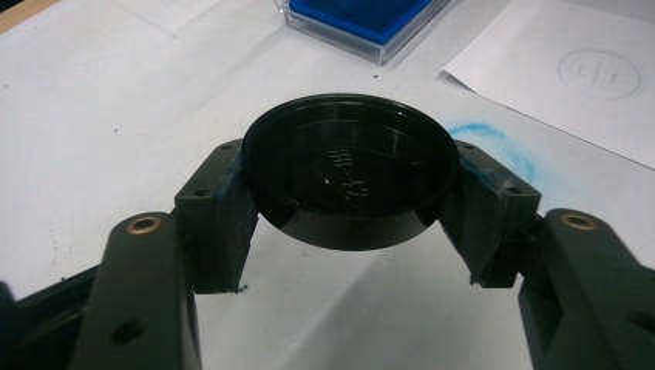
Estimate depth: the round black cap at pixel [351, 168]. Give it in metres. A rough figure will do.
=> 0.11 metres.
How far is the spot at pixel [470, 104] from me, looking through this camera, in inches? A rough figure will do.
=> 7 inches.
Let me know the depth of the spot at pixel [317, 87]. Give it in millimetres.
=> 206 millimetres.
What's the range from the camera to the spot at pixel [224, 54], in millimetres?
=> 236 millimetres.
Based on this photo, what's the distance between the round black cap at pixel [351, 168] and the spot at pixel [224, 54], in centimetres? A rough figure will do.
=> 17 centimetres.
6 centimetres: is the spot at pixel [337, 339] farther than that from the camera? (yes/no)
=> Yes.
